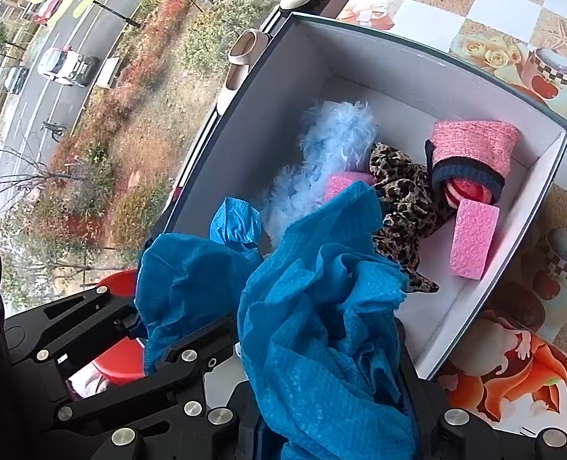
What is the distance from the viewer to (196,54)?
101.25 inches

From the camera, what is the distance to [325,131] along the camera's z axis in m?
0.247

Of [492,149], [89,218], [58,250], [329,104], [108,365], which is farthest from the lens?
[58,250]

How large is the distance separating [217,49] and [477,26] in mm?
2677

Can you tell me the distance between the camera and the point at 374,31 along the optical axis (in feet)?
0.586

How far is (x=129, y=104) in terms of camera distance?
299.7cm

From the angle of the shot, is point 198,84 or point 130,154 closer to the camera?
point 198,84

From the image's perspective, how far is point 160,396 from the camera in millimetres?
114

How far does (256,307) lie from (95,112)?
4327mm

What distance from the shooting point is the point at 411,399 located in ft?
0.245

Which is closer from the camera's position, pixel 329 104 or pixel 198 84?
pixel 329 104

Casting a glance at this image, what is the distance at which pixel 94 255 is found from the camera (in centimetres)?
311.5

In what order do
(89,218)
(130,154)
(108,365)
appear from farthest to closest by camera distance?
(89,218), (130,154), (108,365)

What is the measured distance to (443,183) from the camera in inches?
8.31

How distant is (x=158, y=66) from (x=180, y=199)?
3290 mm

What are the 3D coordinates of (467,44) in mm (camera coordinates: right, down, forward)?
(160, -181, 238)

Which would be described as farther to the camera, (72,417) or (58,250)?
(58,250)

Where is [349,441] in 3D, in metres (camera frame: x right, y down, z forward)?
(0.013, 0.046, 0.060)

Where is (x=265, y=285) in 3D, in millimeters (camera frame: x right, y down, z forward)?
(-5, 15, 89)

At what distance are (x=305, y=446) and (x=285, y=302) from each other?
1.40 inches

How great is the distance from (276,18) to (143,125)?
7.980 feet

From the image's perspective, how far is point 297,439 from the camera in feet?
0.209

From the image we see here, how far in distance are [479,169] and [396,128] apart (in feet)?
0.316
